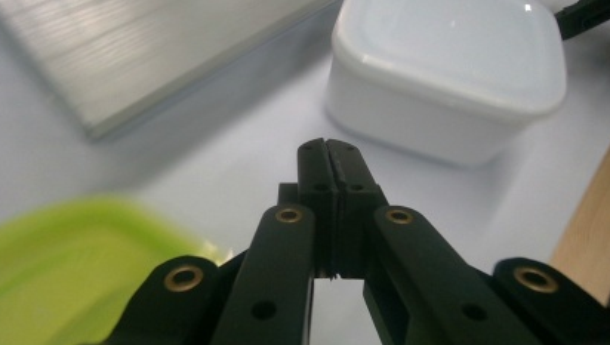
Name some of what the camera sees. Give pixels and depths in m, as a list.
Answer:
- green lid [71,271]: 0.154 m

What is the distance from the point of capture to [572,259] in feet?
0.62

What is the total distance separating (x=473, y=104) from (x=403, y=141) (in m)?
0.05

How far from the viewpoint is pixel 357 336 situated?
0.503 feet

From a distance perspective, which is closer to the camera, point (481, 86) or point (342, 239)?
point (342, 239)

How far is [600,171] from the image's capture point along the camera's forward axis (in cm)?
22.8

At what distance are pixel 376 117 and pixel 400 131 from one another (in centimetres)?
1.7

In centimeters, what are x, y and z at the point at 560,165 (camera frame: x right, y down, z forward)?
(18.0, -0.5, 22.5)

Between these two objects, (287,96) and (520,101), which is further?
(287,96)

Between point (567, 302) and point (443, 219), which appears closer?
point (567, 302)

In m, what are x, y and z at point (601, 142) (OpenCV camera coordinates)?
(0.224, -0.022, 0.242)

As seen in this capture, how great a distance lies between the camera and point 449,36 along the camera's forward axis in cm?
18.0

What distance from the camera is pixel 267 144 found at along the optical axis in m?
0.20

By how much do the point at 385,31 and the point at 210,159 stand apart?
0.406 ft

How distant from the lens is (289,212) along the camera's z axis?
82mm

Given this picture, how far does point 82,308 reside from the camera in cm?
14.7

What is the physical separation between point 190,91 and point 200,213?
9.2 centimetres

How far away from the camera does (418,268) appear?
2.41 inches
